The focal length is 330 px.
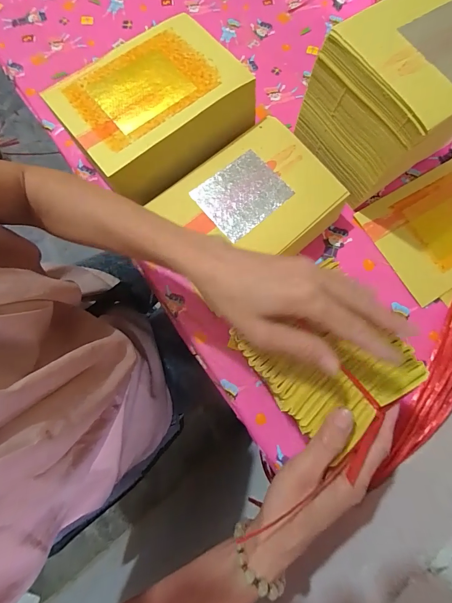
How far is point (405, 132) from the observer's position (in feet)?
1.009

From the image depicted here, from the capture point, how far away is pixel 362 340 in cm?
23.2

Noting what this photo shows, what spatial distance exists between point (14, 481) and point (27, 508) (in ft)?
0.083

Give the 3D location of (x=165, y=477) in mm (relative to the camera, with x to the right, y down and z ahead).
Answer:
(-187, 543, 1202)

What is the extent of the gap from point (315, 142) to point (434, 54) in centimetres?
17.7

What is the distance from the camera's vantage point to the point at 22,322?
0.261 m

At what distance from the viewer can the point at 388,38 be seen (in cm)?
29.0

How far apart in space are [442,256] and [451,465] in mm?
265

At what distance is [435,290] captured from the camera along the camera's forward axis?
45.0 centimetres

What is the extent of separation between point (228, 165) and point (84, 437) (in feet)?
1.104

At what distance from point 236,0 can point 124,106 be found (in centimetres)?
39.8

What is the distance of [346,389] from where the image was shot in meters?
0.292

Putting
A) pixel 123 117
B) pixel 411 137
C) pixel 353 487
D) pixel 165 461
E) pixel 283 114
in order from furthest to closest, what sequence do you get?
pixel 165 461, pixel 283 114, pixel 123 117, pixel 411 137, pixel 353 487

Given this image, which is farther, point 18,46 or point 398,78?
point 18,46

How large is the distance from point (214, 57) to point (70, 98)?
18.7 cm

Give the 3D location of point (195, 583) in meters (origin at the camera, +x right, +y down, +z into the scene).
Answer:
(-0.022, 0.220, 0.316)

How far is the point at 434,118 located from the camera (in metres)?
0.283

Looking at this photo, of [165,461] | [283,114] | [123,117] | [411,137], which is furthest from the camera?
[165,461]

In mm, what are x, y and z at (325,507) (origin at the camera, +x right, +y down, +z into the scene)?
(76, 146, 270)

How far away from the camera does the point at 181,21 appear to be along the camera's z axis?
1.285 feet

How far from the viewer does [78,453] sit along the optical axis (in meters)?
0.302

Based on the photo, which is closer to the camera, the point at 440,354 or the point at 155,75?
the point at 155,75

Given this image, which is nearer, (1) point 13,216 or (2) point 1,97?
(1) point 13,216
